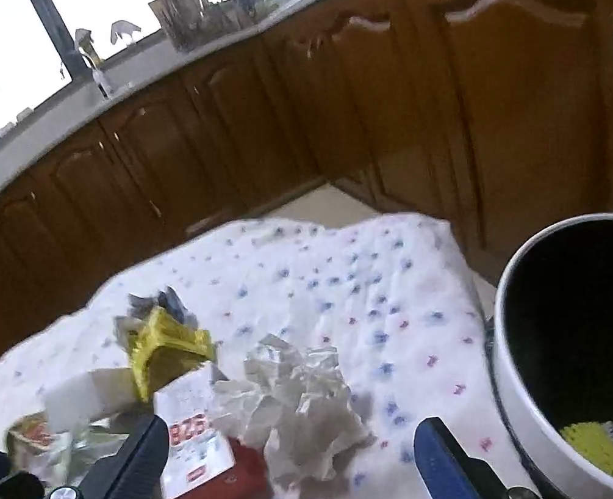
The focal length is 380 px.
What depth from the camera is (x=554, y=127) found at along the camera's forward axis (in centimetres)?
46.1

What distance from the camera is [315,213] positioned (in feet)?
4.959

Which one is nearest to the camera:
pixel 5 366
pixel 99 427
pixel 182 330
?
pixel 99 427

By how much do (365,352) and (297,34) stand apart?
1141 mm

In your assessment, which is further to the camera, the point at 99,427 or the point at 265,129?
the point at 265,129

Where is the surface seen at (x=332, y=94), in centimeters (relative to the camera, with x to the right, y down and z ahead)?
(8.4, -50.0, 113.2)

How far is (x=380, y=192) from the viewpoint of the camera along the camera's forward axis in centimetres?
122.0

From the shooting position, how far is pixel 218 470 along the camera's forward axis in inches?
6.05

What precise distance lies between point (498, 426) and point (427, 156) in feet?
2.602

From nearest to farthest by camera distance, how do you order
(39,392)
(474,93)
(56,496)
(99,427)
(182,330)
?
(56,496) < (99,427) < (182,330) < (39,392) < (474,93)

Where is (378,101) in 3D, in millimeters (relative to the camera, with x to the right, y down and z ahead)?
(186, -390, 914)

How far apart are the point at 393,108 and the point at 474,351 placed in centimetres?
80.2

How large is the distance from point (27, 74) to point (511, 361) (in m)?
2.459

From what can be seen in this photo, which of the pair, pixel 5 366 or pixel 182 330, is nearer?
pixel 182 330

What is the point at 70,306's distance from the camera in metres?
1.442

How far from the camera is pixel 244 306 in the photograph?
309 millimetres

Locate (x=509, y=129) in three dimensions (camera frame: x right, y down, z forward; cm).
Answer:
(34.6, -22.0, 56.0)

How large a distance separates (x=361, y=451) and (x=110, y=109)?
149.3 cm

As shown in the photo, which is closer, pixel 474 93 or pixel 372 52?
pixel 474 93

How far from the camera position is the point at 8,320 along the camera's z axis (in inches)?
45.44

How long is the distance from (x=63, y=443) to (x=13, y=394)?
328mm

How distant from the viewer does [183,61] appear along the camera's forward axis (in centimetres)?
128.9

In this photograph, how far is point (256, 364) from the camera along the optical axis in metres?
0.175
